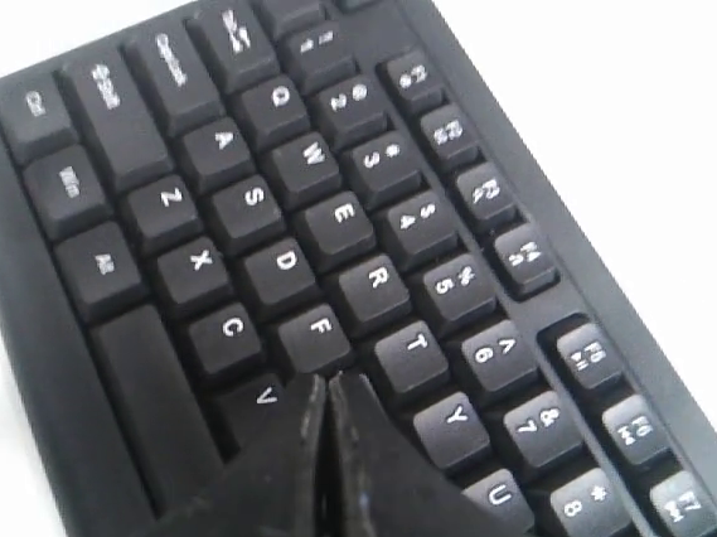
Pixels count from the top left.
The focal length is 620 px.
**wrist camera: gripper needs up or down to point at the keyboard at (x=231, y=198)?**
Up

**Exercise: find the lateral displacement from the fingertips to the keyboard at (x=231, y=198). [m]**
0.023 m left

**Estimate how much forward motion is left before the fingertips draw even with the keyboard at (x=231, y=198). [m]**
About 0.055 m

